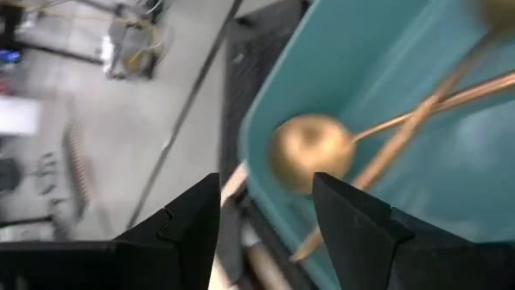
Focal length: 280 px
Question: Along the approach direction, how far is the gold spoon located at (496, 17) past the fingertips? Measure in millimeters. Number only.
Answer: 67

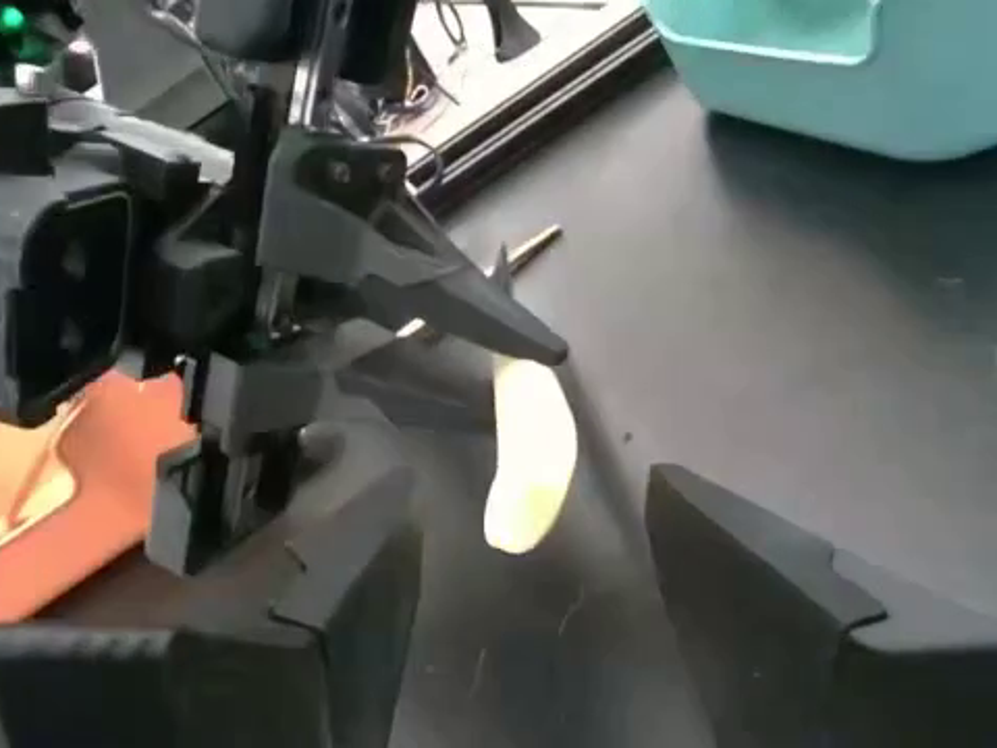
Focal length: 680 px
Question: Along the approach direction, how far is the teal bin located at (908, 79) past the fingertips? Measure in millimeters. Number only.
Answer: 161

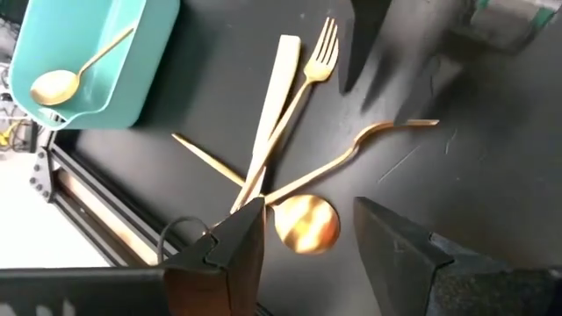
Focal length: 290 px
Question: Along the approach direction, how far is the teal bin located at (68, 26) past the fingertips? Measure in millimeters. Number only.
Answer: 291

